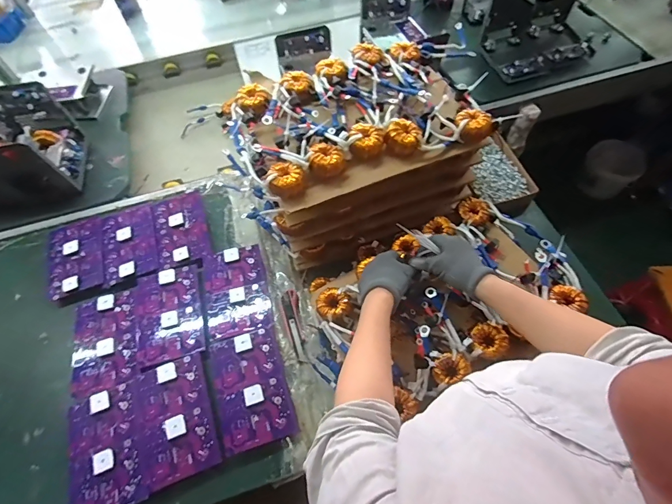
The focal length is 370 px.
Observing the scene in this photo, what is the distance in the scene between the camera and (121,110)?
1.148m

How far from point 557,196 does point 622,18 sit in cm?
79.6

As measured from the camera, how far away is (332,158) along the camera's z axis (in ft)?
2.026

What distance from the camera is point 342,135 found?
635 mm

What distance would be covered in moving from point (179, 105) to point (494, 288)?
1121mm

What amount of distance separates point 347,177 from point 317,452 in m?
0.428

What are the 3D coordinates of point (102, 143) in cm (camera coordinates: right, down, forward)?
(-66.1, -30.6, 104.5)

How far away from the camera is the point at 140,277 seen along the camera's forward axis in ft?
2.653

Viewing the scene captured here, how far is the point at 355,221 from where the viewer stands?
2.413 ft

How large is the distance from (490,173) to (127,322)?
2.904 feet

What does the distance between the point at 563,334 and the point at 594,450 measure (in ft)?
0.960

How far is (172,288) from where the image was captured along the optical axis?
78.6 centimetres

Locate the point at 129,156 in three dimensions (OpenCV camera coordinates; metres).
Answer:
(-0.580, -0.269, 1.038)

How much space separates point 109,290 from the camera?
2.610 feet

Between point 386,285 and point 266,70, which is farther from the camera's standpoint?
point 266,70

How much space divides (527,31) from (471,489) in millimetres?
1397

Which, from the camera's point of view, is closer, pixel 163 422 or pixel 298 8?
pixel 163 422

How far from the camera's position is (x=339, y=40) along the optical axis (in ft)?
4.283

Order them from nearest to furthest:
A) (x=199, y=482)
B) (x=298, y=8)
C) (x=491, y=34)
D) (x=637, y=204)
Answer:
(x=199, y=482) → (x=491, y=34) → (x=298, y=8) → (x=637, y=204)

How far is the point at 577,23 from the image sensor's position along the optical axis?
125.4 cm

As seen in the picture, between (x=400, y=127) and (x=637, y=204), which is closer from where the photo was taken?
(x=400, y=127)

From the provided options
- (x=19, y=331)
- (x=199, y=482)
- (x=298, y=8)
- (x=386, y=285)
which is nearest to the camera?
(x=386, y=285)

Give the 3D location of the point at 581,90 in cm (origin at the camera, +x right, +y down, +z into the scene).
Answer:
(78.3, -51.3, 117.4)
